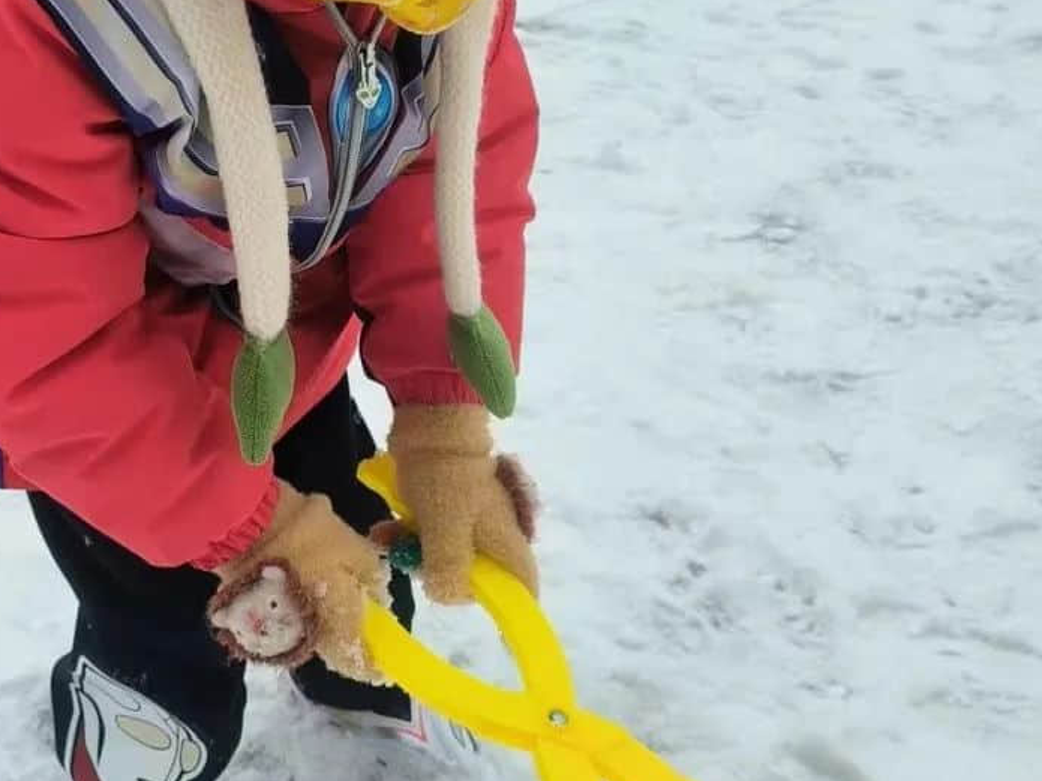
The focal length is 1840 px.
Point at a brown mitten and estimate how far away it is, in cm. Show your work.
Position in the image: (300, 591)
Edge pixels: (263, 660), (339, 519)
Apparent span = √((339 − 263)² + (660 − 519)²) = 160 px
Actual span ≈ 8.8 cm
Distance = focal length × actual span / apparent span = 1840 × 8.8 / 160 = 101.2 cm
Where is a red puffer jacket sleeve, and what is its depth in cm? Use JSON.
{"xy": [32, 257], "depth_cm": 93.2}
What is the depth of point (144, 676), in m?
1.114
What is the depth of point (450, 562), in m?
1.101
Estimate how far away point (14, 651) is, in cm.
145.8
